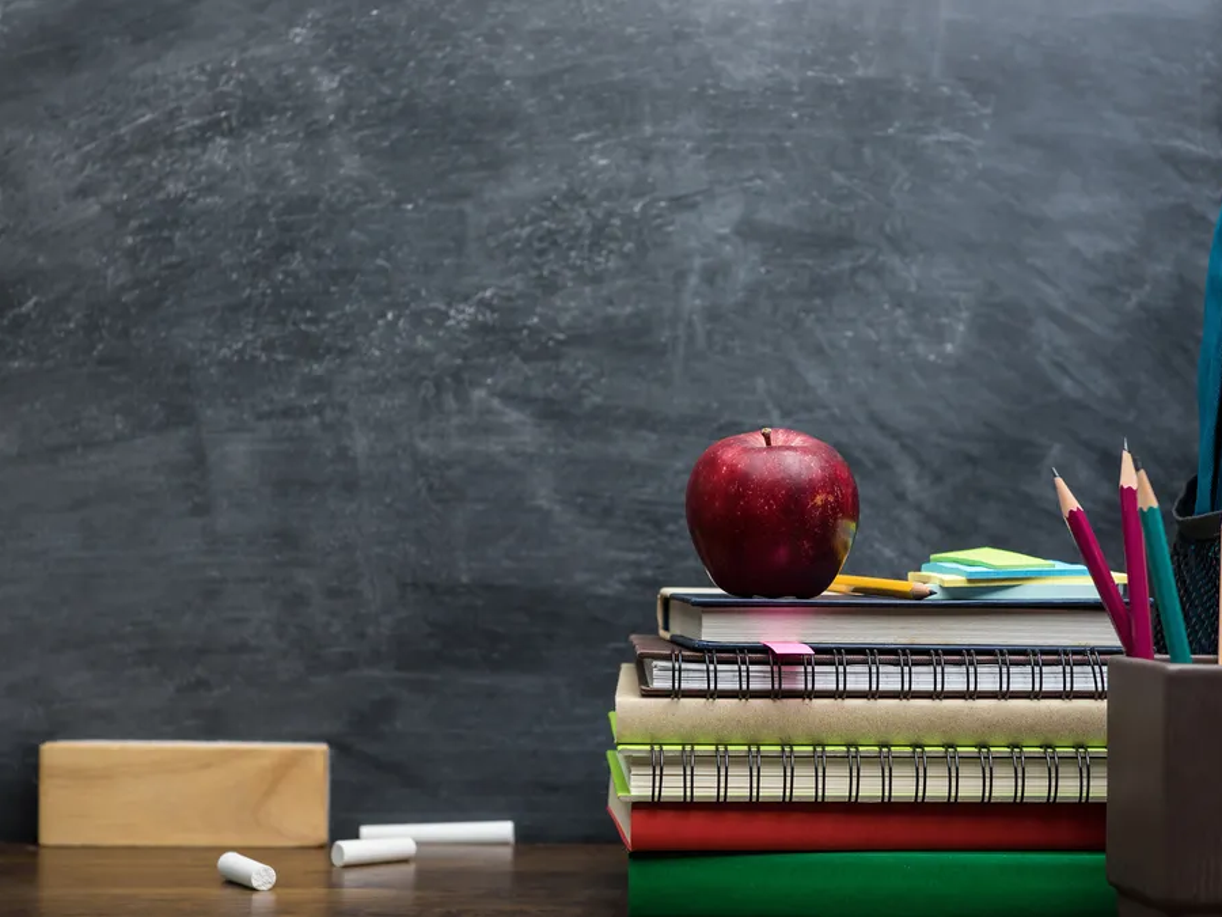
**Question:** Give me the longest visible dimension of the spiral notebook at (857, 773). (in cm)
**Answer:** 20.5 centimetres

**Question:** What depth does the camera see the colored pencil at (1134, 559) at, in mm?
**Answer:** 837 millimetres

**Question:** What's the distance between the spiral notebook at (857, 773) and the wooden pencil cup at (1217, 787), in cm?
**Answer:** 17.4 centimetres

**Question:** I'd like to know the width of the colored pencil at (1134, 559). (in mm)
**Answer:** 8 millimetres

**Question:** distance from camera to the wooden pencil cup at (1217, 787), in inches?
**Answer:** 31.4 inches

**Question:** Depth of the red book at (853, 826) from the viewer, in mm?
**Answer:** 928 millimetres

